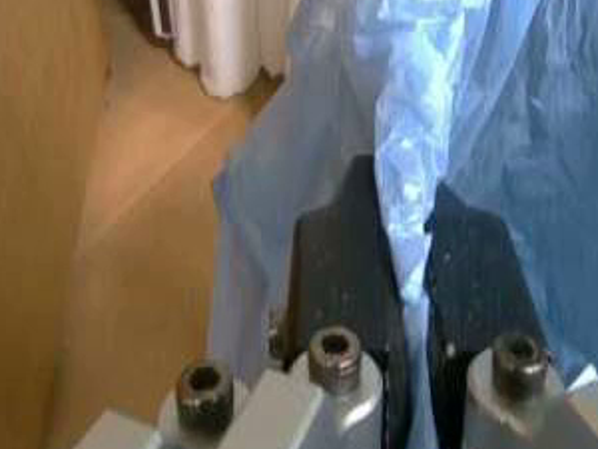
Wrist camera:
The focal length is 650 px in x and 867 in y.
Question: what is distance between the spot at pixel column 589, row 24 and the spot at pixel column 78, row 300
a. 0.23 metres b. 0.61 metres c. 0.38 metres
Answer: c

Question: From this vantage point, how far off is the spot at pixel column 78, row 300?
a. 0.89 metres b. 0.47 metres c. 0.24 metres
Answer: b

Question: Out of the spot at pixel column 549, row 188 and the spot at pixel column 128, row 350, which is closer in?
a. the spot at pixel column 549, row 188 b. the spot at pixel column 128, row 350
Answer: a

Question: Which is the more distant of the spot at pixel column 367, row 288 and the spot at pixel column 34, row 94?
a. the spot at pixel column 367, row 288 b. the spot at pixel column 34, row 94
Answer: b

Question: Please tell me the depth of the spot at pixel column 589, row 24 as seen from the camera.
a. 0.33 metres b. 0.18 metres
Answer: b

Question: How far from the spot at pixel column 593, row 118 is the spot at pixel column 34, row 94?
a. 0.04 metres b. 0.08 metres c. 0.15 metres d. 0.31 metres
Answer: d

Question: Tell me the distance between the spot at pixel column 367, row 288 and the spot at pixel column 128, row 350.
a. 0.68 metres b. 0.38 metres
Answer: b

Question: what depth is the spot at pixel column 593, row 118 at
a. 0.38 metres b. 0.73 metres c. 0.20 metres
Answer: c

